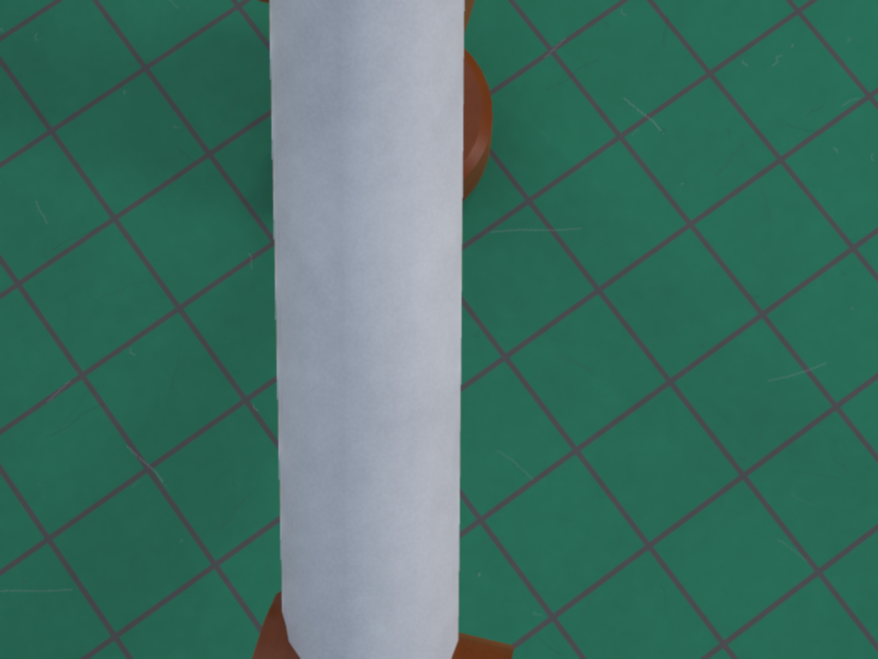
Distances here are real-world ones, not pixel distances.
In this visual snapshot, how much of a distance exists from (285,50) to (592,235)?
34.5 cm

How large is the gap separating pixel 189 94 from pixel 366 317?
0.359 m

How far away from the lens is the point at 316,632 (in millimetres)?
491

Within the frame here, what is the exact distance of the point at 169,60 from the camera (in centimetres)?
80.1

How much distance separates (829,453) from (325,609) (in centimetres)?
32.7

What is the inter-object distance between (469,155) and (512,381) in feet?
0.298

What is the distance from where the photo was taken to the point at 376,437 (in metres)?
0.471

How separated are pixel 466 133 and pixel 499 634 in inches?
7.65

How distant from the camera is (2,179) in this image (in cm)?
78.8

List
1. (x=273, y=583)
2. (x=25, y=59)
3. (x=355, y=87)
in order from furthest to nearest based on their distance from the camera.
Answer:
(x=25, y=59)
(x=273, y=583)
(x=355, y=87)

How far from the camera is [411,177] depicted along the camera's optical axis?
454mm

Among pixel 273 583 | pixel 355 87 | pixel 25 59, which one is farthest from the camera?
pixel 25 59

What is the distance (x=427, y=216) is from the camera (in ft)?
1.504

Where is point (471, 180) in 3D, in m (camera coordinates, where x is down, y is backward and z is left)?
(-0.059, -0.767, -0.013)

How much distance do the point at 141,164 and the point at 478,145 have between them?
141 mm

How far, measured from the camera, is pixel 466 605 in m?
0.744

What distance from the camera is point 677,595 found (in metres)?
0.745

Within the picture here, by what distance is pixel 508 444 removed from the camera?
0.760m

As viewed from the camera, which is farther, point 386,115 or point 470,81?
point 470,81

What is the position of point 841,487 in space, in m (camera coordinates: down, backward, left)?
(0.062, -0.755, -0.157)

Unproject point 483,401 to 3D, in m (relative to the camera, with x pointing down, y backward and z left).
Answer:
(0.028, -0.764, -0.017)

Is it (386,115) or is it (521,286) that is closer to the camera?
(386,115)
